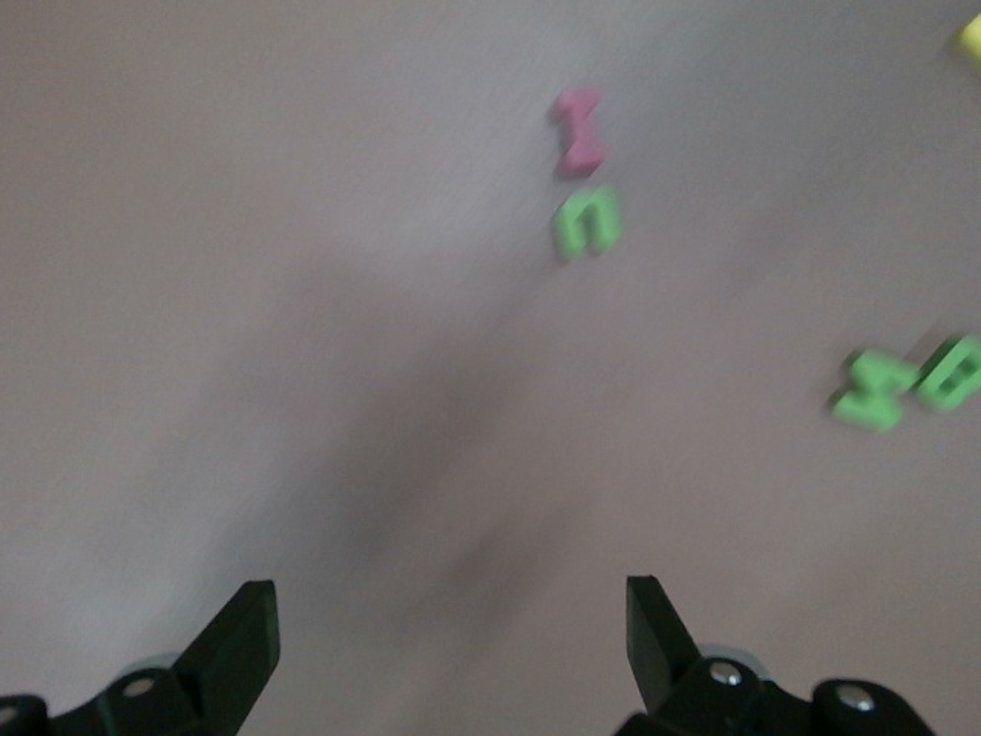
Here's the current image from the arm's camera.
how far do I still have to push forward to be even with the dark red squiggle near (578, 131)
Tell me briefly. The dark red squiggle near (578, 131): 10.0 centimetres.
Sideways adjustment for the dark red squiggle near (578, 131)? Tell me briefly. Just about 4.7 centimetres to the right.
The dark red squiggle near (578, 131): how far above or below the gripper axis, as the wrist camera sees it? Tell me briefly. About 14.9 centimetres up.
